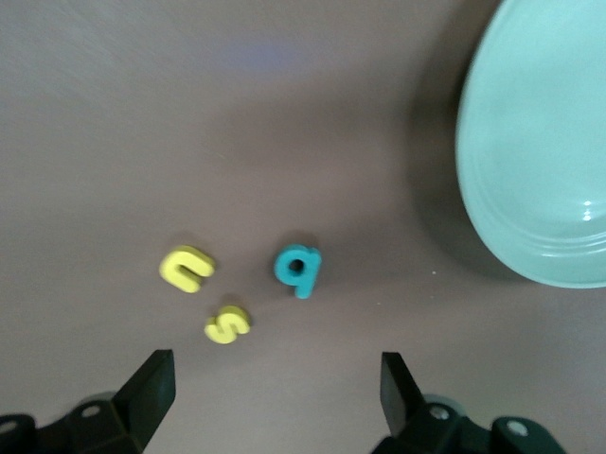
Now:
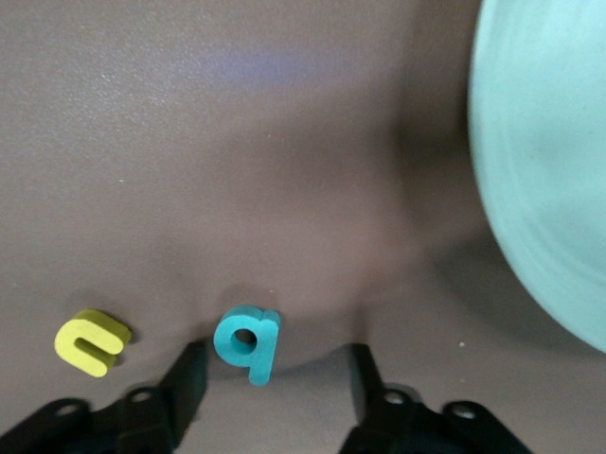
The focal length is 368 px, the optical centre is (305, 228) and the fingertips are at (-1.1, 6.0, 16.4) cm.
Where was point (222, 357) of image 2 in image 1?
[279, 278]
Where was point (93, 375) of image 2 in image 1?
[187, 291]
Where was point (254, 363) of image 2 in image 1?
[301, 283]
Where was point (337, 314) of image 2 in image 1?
[355, 249]
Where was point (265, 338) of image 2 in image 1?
[310, 265]
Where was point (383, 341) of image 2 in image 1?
[382, 269]
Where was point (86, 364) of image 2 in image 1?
[183, 283]
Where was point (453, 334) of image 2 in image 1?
[428, 265]
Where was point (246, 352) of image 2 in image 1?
[296, 275]
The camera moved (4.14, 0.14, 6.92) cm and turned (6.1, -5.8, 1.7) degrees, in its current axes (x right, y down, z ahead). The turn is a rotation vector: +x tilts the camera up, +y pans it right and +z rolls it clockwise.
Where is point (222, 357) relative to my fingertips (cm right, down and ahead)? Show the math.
Same point in image 1: (279, 278)
Lens distortion: small
Corrected for the turn = (279, 278) rotated by (-6.1, 5.8, -1.7) degrees = (318, 319)
Disparity in x = 318 - 222 = 96 px
Pixels from centre = 318 - 305 = 13 px
Depth = (focal length * move right - pixels from centre * move ahead) / disparity = (368 * 4.14 - 13 * 6.92) / 96 = (1523.52 - 89.96) / 96 = 1433.56 / 96 = 14.9 cm
Right of the camera = (x - centre x) * depth / focal length = (222 - 305) * 14.9 / 368 = -3.4 cm
Down from the camera = (y - centre y) * depth / focal length = (357 - 228) * 14.9 / 368 = 5.2 cm
From the fingertips = (right, down, depth) - fingertips = (-3.4, 5.2, 14.9) - (-1.1, 6.0, 16.4) = (-2.3, -0.8, -1.5) cm
Is that point where the fingertips would close? maybe
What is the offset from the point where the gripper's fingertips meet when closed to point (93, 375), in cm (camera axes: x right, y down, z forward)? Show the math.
Same point in image 1: (187, 291)
Lens distortion: small
Corrected for the turn = (187, 291) rotated by (-6.1, 5.8, -1.7) degrees = (227, 333)
Disparity in x = 227 - 93 = 134 px
Pixels from centre = 227 - 305 = -78 px
Depth = (focal length * move right - pixels from centre * move ahead) / disparity = (368 * 4.14 - (-78) * 6.92) / 134 = (1523.52 - (-539.76)) / 134 = 2063.28 / 134 = 15.4 cm
Right of the camera = (x - centre x) * depth / focal length = (93 - 305) * 15.4 / 368 = -8.9 cm
Down from the camera = (y - centre y) * depth / focal length = (375 - 228) * 15.4 / 368 = 6.2 cm
From the fingertips = (right, down, depth) - fingertips = (-8.9, 6.2, 15.4) - (-1.1, 6.0, 16.4) = (-7.8, 0.2, -1.0) cm
Is that point where the fingertips would close? no
